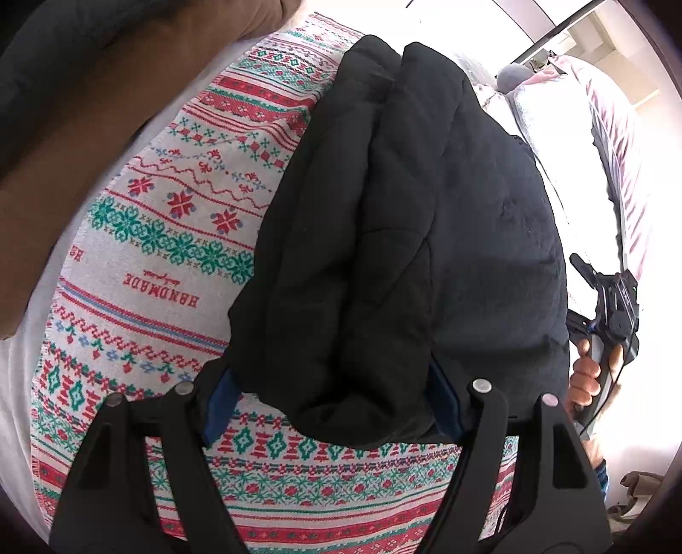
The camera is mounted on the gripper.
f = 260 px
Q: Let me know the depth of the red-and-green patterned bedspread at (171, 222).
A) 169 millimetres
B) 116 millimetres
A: B) 116 millimetres
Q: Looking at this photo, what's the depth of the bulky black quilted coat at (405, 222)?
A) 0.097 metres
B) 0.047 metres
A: A) 0.097 metres
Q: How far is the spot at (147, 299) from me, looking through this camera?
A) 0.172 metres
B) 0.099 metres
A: B) 0.099 metres
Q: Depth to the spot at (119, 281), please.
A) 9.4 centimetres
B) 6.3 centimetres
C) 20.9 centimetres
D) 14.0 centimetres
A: A) 9.4 centimetres
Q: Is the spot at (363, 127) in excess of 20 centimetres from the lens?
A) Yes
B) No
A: B) No
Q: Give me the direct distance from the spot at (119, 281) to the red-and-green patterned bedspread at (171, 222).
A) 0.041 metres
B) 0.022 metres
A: A) 0.041 metres
